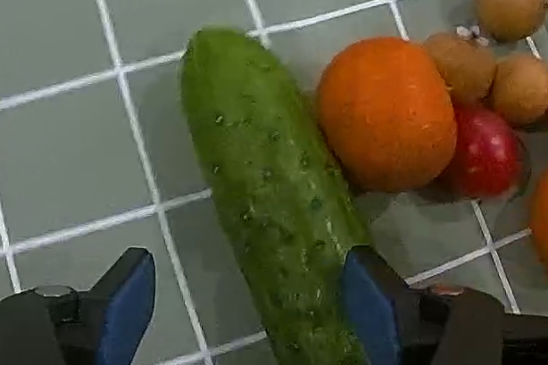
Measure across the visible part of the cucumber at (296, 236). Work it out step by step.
Actual size ≈ 3.5 cm
Endpoints: (238, 261), (357, 212)
Size in the image = sqrt((357 - 238)^2 + (261 - 212)^2) = 129 px
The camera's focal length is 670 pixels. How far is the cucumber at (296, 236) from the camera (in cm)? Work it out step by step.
Distance = focal length * actual size / size in the image = 670 * 3.5 / 129 = 18.2 cm
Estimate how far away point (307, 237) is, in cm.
16.9
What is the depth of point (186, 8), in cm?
22.7
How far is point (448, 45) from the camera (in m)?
0.209
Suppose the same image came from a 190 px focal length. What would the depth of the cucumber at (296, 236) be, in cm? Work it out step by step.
Distance = focal length * actual size / size in the image = 190 * 3.5 / 129 = 5.2 cm
